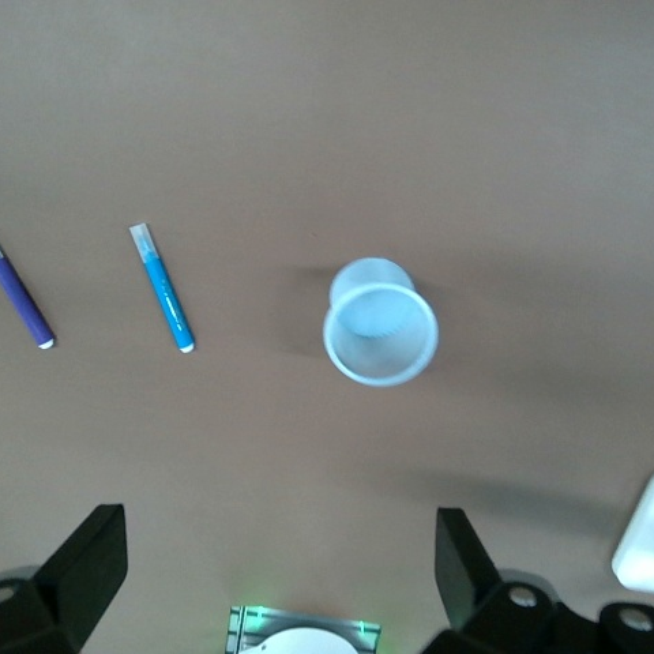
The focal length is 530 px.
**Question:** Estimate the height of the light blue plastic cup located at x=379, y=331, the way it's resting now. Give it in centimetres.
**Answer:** 9.3 cm

